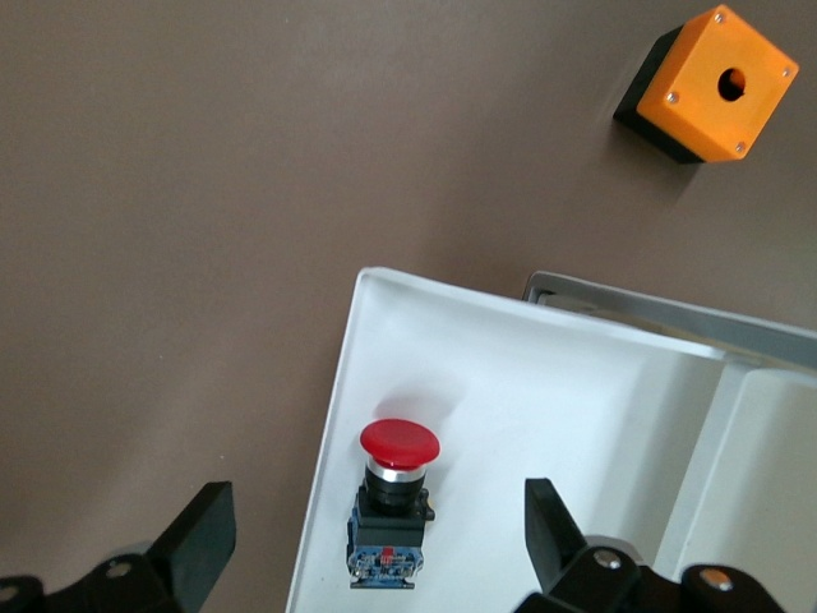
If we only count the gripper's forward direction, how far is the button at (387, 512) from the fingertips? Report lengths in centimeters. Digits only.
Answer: 6.5
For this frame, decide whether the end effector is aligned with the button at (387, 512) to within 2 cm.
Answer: No.
